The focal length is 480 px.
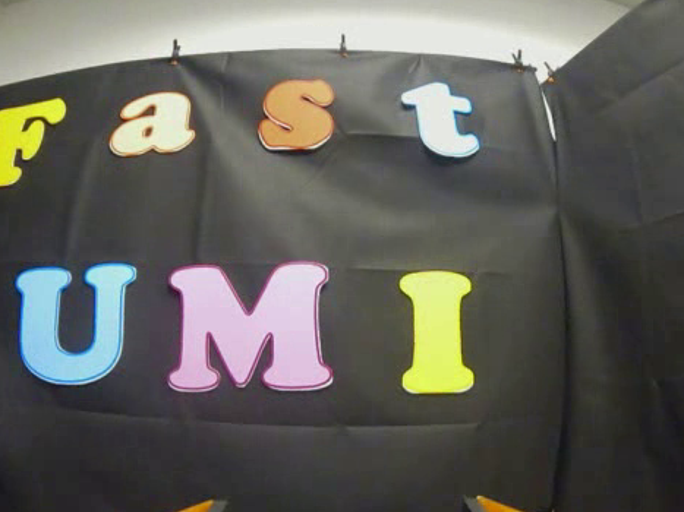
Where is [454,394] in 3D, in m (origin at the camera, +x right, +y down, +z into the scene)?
(0.242, 0.334, 0.963)

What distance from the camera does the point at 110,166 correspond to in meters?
1.127

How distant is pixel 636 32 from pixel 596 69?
7.02 inches

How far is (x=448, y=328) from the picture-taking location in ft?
3.336

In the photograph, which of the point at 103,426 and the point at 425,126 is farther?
the point at 425,126

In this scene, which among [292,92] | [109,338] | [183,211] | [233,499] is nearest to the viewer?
[233,499]

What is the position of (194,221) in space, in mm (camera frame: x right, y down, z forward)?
(-341, -98, 1076)

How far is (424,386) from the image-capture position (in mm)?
965

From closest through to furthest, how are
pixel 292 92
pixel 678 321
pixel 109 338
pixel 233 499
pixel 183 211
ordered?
pixel 678 321, pixel 233 499, pixel 109 338, pixel 183 211, pixel 292 92

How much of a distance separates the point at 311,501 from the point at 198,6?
174.5cm

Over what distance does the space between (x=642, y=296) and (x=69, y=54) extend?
6.123ft

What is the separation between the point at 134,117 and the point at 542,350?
1245 mm

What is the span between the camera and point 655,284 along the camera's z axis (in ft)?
2.697

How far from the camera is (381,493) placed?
0.866 m

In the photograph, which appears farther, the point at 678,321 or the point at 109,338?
the point at 109,338

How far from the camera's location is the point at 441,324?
3.345 feet

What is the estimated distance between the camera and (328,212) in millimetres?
1105

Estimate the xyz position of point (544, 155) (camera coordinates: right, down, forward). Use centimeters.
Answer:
(53.8, -32.4, 119.3)

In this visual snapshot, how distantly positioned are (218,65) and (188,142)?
12.62 inches

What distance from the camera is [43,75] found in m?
1.302

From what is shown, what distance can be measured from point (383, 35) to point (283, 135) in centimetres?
56.3

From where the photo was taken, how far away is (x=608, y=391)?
0.892m
